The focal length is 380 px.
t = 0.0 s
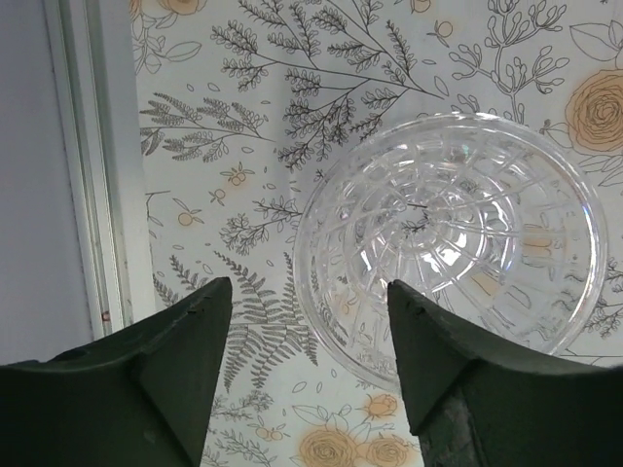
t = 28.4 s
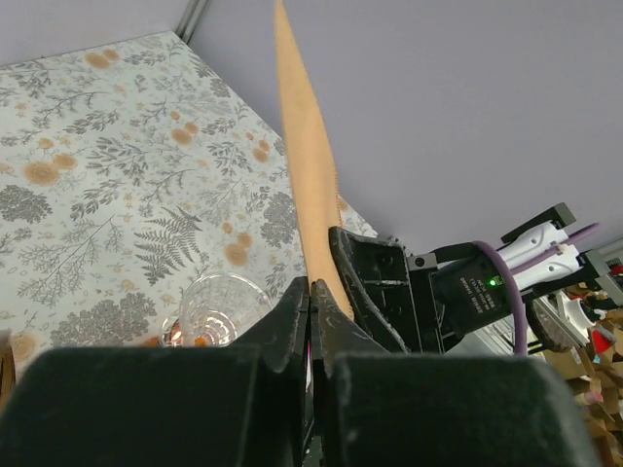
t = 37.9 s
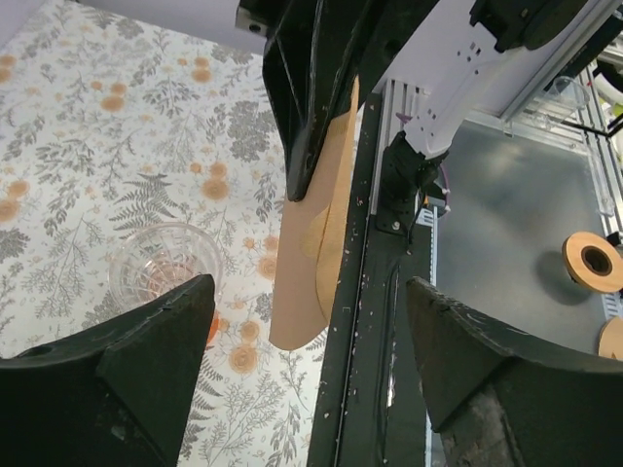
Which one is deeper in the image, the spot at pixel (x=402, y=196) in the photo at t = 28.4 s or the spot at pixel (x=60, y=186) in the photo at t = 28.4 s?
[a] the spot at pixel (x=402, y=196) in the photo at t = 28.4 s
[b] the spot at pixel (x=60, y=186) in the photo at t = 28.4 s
a
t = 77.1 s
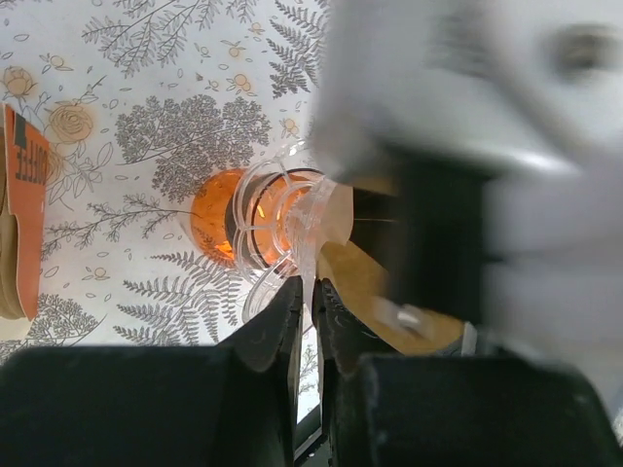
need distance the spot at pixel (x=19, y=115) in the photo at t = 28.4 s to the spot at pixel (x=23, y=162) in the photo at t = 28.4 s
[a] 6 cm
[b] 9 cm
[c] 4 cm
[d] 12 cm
b
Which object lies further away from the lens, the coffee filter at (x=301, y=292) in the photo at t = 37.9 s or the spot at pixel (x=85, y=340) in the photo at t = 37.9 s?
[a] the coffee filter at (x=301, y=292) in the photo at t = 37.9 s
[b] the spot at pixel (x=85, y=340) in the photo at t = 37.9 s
a
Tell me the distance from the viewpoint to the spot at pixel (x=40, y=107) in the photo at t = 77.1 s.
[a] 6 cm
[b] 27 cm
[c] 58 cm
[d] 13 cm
b
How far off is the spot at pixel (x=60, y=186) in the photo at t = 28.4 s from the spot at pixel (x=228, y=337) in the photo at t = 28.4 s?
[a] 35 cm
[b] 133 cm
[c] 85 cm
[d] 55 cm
a
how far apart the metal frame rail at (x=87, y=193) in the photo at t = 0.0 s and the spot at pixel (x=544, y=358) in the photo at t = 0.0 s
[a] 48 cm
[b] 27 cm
b
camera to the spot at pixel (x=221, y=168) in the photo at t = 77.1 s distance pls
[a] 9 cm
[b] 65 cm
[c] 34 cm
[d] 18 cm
c
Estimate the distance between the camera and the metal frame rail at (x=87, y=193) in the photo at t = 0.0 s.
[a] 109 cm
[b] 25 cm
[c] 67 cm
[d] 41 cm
b
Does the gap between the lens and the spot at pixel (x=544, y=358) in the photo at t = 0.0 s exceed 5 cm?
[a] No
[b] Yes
b
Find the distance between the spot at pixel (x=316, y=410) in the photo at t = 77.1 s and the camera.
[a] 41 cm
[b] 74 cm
a
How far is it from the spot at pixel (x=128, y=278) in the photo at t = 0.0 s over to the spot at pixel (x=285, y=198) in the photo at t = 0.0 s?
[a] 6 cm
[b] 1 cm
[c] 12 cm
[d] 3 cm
c
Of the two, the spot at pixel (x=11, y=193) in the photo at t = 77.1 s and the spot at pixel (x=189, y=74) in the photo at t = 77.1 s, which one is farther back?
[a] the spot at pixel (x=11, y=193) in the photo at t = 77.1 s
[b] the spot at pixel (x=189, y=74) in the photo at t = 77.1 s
b
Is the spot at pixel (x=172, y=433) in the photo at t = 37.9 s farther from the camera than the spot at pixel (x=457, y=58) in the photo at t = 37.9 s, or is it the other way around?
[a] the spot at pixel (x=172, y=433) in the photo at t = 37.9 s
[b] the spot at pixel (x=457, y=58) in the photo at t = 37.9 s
b
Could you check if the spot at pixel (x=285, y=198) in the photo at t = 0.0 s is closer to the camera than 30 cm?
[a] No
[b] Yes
b
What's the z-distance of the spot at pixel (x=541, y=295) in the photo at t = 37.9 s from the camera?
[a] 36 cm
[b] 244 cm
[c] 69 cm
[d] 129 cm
c
